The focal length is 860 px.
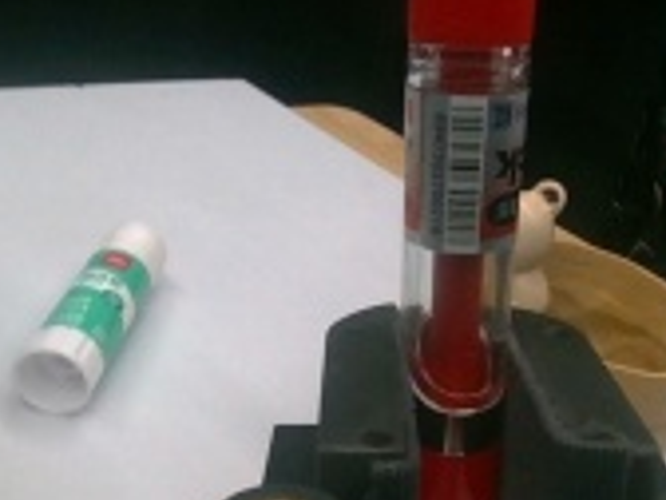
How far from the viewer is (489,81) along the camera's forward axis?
7.0 cm

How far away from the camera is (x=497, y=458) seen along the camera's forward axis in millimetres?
87

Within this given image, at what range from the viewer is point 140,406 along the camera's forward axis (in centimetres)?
28.8

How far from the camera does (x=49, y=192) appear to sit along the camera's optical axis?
0.416 metres

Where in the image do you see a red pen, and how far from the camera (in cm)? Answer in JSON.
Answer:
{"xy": [457, 327], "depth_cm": 7.9}

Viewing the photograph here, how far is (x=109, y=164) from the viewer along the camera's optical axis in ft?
1.504

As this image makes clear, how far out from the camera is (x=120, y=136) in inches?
19.49

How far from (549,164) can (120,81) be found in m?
0.749

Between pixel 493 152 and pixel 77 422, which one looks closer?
pixel 493 152

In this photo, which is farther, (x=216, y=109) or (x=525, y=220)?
(x=216, y=109)

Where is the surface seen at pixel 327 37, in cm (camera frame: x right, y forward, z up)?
(-0.9, 152.3, 36.2)

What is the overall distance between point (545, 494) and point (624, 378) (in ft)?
0.520

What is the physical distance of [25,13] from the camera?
3.961 ft

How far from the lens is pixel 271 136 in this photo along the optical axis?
21.57 inches

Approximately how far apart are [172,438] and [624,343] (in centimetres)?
15.0

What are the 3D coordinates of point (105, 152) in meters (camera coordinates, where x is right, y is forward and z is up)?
(-0.122, 0.471, 0.051)

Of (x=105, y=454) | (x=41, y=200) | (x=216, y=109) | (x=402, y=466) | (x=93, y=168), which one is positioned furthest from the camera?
(x=216, y=109)

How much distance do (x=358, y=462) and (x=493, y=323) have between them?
0.068 ft
